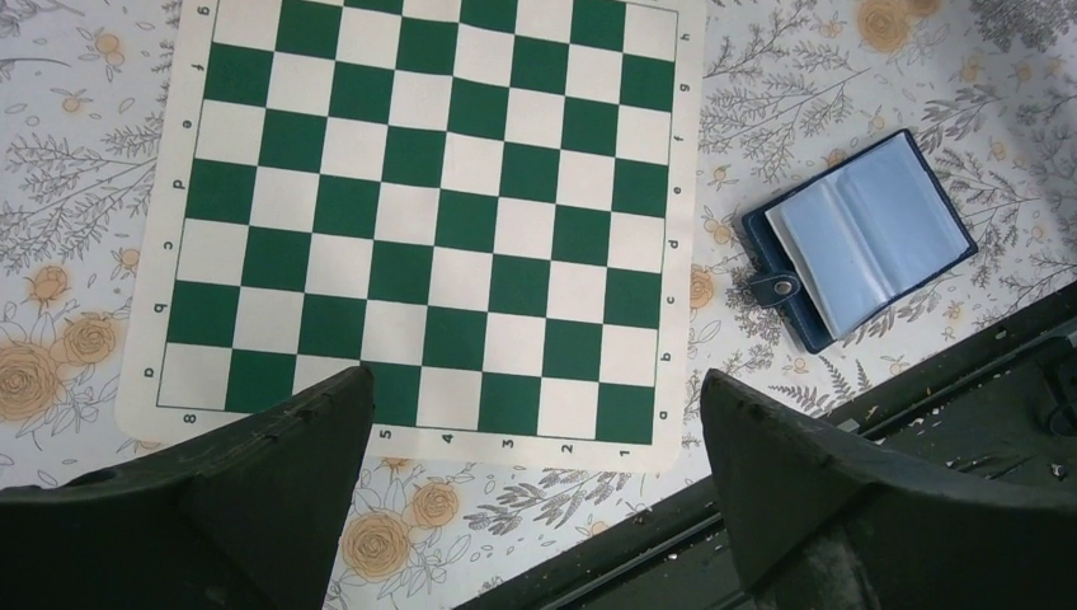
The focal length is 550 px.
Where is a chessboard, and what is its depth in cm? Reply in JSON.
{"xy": [421, 219], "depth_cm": 34.0}
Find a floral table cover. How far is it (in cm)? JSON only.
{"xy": [832, 73], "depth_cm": 39.1}
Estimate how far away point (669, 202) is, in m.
0.364
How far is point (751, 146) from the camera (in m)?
0.377
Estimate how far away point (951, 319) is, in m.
0.388
